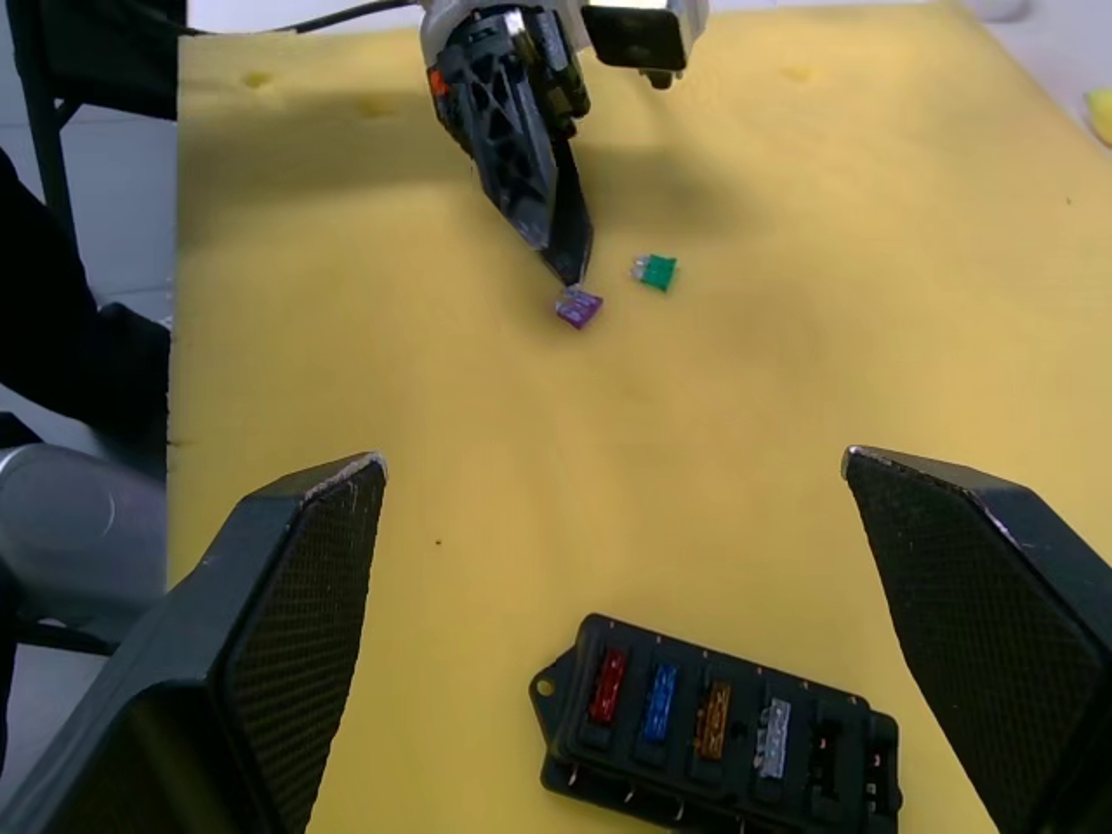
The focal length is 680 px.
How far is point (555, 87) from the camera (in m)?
0.28
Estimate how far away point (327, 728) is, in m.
0.08
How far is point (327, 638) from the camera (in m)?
0.08
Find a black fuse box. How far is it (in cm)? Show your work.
Location: (716, 727)
Edges: (531, 689), (901, 804)
Size in the image = √((901 − 531)² + (804 − 689)²) = 387 px
Real size ≈ 10.2 cm
Depth = focal length × real size / size in the image = 680 × 10.2 / 387 = 17.9 cm
